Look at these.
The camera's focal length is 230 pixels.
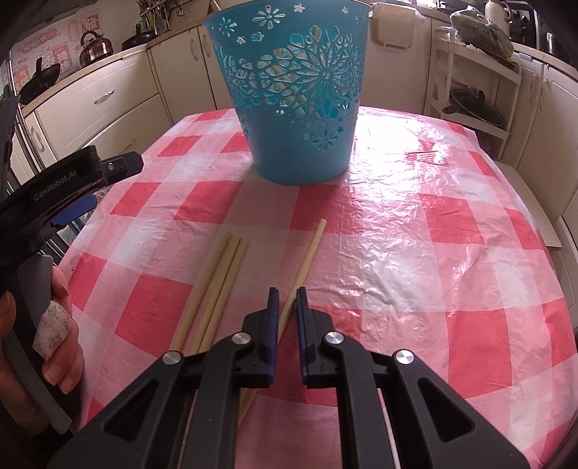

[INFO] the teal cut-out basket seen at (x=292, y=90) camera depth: 128 mm
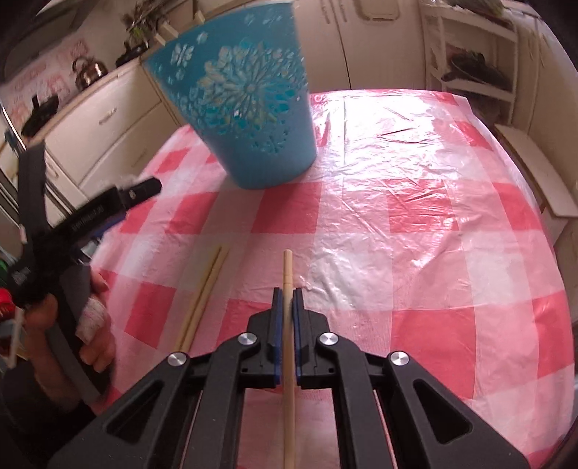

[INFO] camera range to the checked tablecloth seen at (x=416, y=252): 133 mm
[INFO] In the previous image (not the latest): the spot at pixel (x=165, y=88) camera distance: 1016 mm
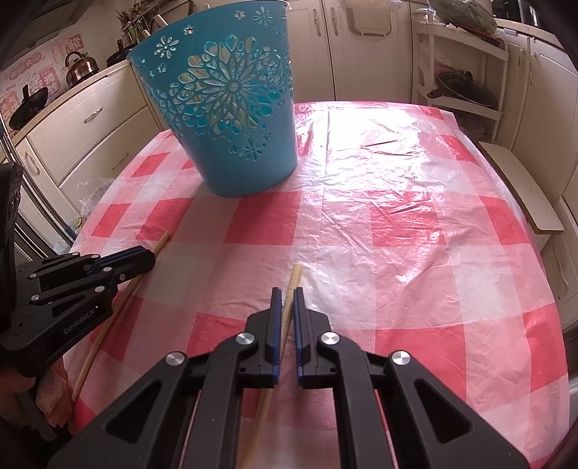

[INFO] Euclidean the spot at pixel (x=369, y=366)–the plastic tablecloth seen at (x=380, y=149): 210 mm
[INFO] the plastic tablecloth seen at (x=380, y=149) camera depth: 211 mm
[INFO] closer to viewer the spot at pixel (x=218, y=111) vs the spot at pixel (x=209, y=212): the spot at pixel (x=218, y=111)
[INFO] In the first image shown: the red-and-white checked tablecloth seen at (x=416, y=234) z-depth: 151 mm
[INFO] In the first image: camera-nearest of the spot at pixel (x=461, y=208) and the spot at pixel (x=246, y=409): the spot at pixel (x=246, y=409)
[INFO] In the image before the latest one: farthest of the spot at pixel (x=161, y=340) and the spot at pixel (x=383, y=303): the spot at pixel (x=161, y=340)
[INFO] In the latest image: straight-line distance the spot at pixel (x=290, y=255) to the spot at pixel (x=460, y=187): 165 mm
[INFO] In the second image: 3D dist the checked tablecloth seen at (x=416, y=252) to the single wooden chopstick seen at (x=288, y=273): 87 mm
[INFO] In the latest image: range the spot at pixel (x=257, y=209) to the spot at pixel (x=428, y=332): 154 mm
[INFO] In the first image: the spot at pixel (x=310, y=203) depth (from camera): 184 mm
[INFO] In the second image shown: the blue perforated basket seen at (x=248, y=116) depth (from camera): 148 mm
